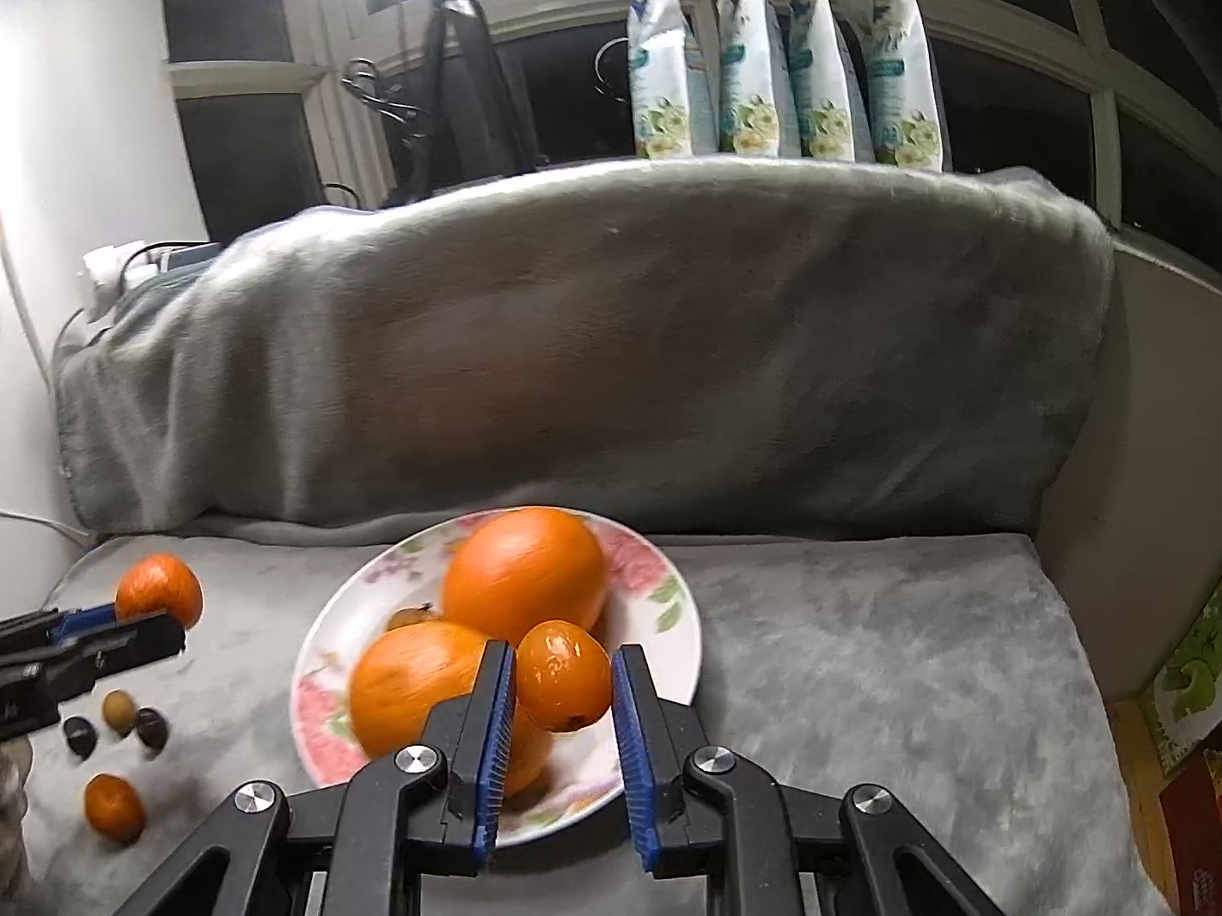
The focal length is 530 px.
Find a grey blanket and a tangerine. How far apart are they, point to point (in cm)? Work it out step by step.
Grey blanket: pixel (717, 345), depth ~ 22.3 cm
Tangerine: pixel (532, 565), depth ~ 20.1 cm
Gap in the image plane ~ 12.7 cm
Depth gap = 22.3 - 20.1 = 2.2 cm
Total distance = sqrt(gap in the image plane**2 + depth gap**2) = sqrt(12.7**2 + 2.2**2) = 12.9 cm
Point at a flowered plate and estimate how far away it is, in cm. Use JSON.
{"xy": [650, 607], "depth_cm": 22.5}
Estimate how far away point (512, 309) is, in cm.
23.3
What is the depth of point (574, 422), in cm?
26.7
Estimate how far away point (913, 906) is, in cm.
4.5
